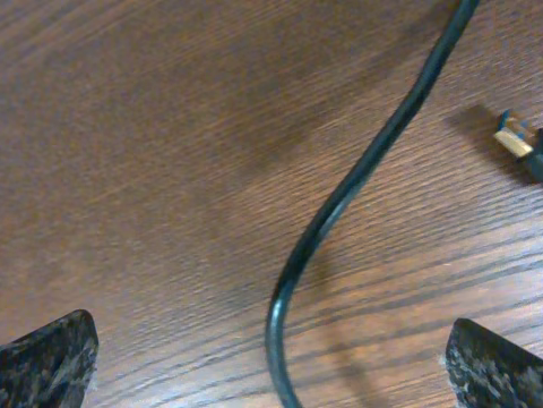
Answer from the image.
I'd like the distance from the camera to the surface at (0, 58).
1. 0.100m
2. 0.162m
2
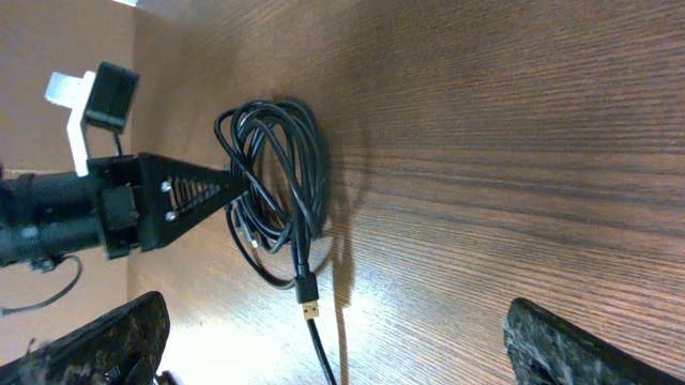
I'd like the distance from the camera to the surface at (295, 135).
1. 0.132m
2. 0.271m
2
